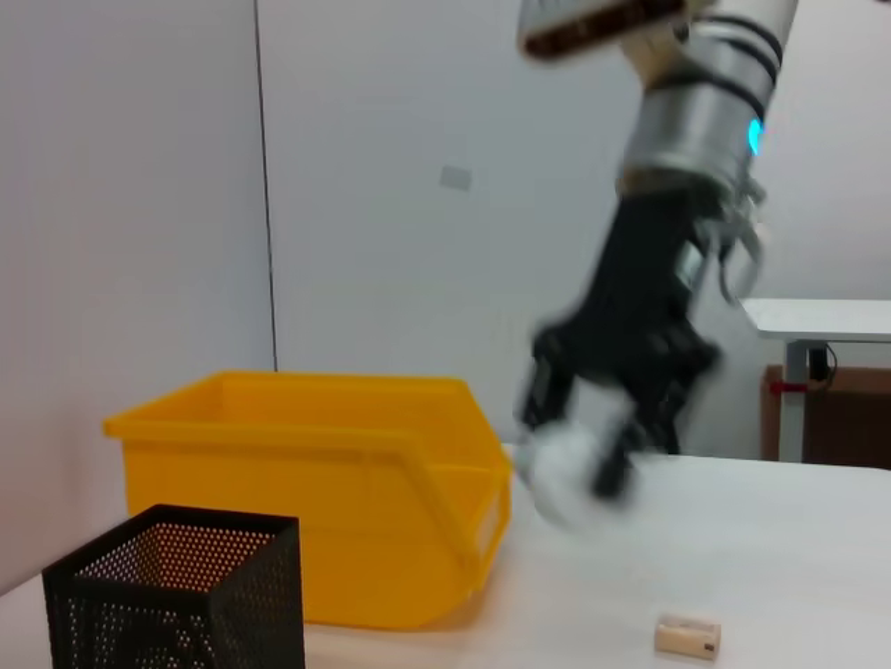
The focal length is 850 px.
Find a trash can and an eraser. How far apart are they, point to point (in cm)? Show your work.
Trash can: at (322, 475), depth ~ 46.8 cm
Eraser: at (689, 637), depth ~ 45.1 cm
Difference in the image plane ~ 21.3 cm
Depth difference = 46.8 - 45.1 = 1.7 cm
Distance = sqrt(difference in the image plane**2 + depth difference**2) = sqrt(21.3**2 + 1.7**2) = 21.4 cm
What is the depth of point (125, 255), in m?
0.668
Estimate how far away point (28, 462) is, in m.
0.574
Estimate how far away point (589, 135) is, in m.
0.803
